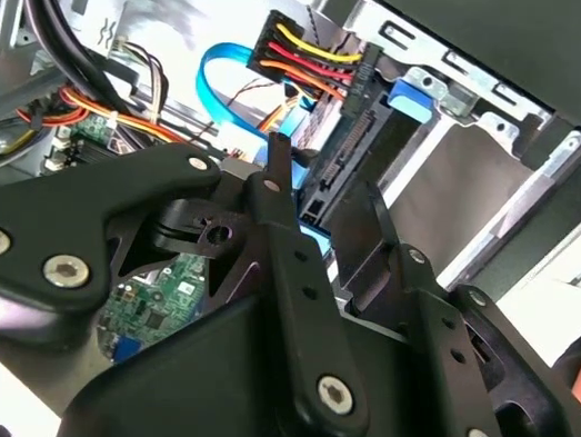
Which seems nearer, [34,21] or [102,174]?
[102,174]

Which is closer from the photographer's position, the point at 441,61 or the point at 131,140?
the point at 441,61

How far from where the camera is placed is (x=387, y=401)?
0.258ft

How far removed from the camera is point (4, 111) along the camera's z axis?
229 millimetres

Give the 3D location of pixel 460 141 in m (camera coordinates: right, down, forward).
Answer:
(0.107, -0.048, 0.276)

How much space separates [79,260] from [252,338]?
0.103ft

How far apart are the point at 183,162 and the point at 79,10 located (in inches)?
7.62

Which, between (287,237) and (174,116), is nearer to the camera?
(287,237)

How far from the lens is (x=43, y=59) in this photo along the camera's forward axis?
0.853 feet

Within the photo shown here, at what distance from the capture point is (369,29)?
0.144 metres

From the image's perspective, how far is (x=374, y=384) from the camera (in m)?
0.081

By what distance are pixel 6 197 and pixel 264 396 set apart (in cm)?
5.4

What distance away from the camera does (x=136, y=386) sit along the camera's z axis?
6.1cm

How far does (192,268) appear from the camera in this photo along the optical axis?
39.2 cm

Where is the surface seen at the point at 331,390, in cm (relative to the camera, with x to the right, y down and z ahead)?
(0.6, 2.6, 6.6)

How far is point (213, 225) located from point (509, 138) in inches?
4.96

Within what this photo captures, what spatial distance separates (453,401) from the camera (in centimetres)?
7.6

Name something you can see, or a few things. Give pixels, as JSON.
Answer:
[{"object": "blue flat cable", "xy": [203, 82]}]
